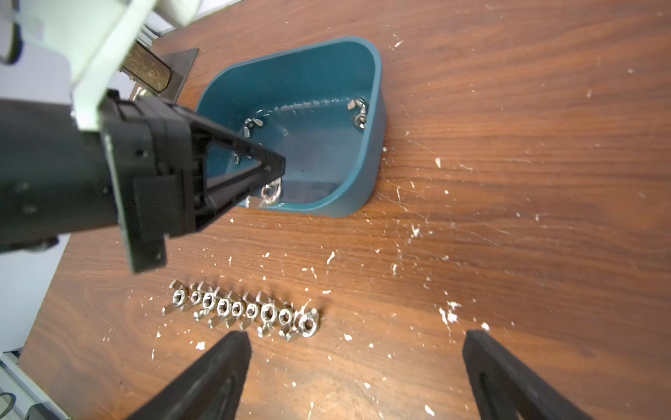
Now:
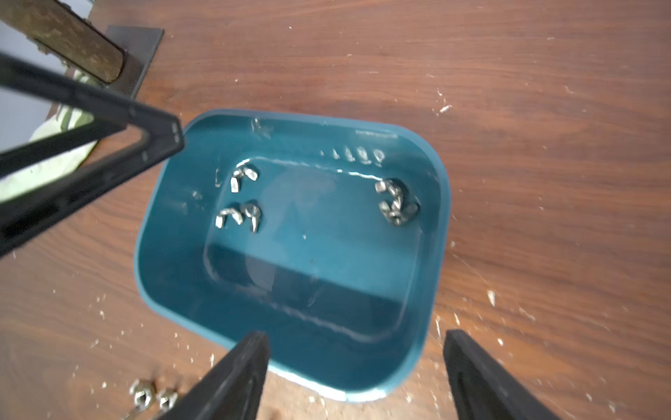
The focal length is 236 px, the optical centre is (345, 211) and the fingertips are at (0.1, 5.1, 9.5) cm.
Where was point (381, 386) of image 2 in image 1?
[338, 190]
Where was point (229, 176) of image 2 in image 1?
[242, 126]
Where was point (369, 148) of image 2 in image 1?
[335, 67]
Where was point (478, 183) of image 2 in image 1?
[425, 87]
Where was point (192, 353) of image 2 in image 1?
[215, 259]
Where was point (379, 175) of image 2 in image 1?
[349, 95]
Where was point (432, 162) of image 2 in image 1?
[372, 55]
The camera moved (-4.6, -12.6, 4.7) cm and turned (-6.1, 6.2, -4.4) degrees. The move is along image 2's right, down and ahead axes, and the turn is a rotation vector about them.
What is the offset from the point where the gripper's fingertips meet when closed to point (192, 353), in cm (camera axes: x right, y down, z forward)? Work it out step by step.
In image 1: (215, 259)
Lens distortion: small
Without the rotation = (215, 259) rotated by (6.1, -6.2, 4.4) degrees = (179, 224)
Shift in y = 224 - 353 = -129 px
Pixels from centre = 224 - 211 = 13 px
Depth = (focal length * move down - pixels from centre * move ahead) / shift = (236 * (-12.6) - 13 * 4.7) / (-129) = (-2973.6 - 61.1) / (-129) = -3034.7 / (-129) = 23.5 cm
Right of the camera ~ -15.4 cm
Down from the camera ~ 13.3 cm
Offset = (right, down, depth) - fingertips = (-15.4, 13.3, 23.5) - (0.1, 5.1, 9.5) = (-15.5, 8.2, 14.0) cm
Would closing now pinch that exact spot? no
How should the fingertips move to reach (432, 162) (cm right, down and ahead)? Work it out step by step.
In image 1: (372, 55)
Lens distortion: small, but non-square pixels can throw off triangulation
Estimated depth ~ 15.5 cm
Right of the camera ~ 5.7 cm
Down from the camera ~ -3.0 cm
Offset = (right, down, depth) - fingertips = (5.7, -3.0, 15.5) - (0.1, 5.1, 9.5) = (5.6, -8.1, 6.0) cm
Would closing now pinch that exact spot? no
